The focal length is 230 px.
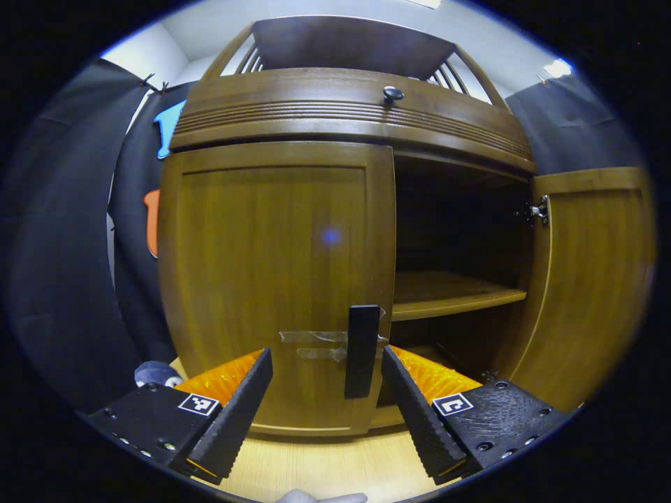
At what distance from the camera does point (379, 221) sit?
0.745ft

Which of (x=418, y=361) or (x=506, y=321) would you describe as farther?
(x=506, y=321)

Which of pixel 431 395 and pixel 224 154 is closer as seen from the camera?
pixel 431 395

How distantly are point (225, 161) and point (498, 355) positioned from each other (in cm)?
55.2

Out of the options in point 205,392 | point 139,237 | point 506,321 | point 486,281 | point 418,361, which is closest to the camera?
point 205,392

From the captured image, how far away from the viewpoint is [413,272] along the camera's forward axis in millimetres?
514

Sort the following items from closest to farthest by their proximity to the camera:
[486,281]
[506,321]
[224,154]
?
[224,154]
[506,321]
[486,281]

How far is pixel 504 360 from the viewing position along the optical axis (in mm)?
275

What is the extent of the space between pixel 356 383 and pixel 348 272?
0.502 feet

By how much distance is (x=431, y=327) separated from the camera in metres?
0.601

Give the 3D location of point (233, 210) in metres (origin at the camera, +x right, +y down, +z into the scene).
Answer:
(-0.105, -0.048, 0.210)

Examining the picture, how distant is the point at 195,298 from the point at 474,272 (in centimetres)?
50.8

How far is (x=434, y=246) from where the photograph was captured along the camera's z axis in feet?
1.912

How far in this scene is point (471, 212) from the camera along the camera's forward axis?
429 mm

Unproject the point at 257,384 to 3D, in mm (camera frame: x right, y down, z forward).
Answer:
(-46, 90, 105)

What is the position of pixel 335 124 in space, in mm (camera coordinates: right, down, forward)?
(0, -161, 211)

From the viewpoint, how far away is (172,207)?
197 mm

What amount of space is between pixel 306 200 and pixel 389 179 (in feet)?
0.304

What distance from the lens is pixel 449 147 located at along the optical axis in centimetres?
22.7

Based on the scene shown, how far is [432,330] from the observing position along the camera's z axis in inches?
23.51

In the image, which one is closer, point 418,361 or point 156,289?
point 418,361

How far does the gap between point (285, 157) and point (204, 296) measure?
0.631 ft

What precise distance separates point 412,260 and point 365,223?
15.84 inches
